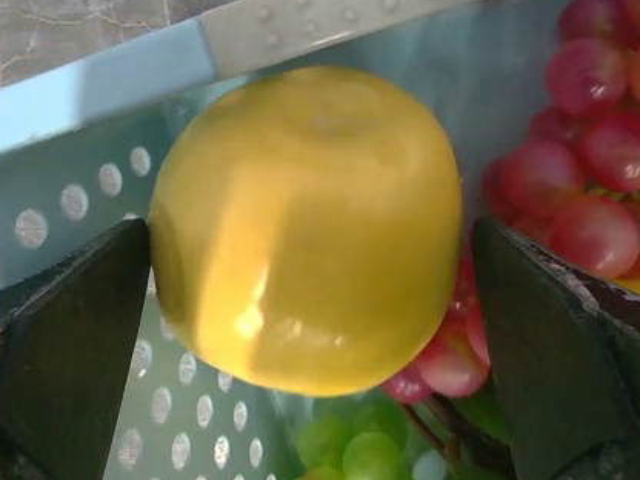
Q: Is the width of the yellow fruit at (x=305, y=205) above 200mm? Return a boolean.
A: false
Q: How far is the light blue basket at (x=53, y=156) from me, looking through this camera (mm)? Answer in a sentence.
A: I'd say 127mm.
Q: Work out how far the yellow fruit at (x=305, y=205) is from the light blue basket at (x=53, y=156). Use mm. Tell me briefly.
A: Just about 56mm.
